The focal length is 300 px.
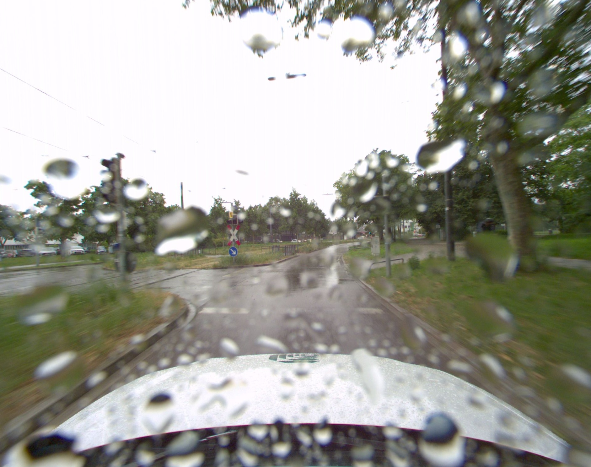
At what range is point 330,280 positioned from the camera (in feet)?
36.1

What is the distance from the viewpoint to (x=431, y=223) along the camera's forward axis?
37439 millimetres

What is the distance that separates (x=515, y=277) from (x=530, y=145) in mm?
3344

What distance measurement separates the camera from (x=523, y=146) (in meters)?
7.94

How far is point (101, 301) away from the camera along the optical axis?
6.45 m

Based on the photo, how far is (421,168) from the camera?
127 ft

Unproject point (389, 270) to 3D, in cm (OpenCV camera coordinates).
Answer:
(318, 125, 1047)

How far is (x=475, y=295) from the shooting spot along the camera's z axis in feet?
20.7

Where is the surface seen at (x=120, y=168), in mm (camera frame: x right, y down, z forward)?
(-4370, -1600, 7525)

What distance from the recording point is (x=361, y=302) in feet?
23.5

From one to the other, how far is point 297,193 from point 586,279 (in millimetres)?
31572

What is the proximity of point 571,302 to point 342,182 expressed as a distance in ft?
180

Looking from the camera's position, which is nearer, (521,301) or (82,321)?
(82,321)

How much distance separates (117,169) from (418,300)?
7778 mm

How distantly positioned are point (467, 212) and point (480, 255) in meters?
19.1

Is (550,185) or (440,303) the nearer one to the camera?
(440,303)

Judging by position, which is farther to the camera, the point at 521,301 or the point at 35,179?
the point at 35,179

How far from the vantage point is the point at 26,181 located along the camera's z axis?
92.6 ft

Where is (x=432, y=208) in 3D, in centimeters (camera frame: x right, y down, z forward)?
(1531, -279, 3451)

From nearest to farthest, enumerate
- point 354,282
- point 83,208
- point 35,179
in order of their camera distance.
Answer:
point 354,282, point 35,179, point 83,208

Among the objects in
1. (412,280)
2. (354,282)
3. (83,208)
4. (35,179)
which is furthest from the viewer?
(83,208)

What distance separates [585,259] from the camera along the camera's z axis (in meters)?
10.6

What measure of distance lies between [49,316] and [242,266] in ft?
42.0
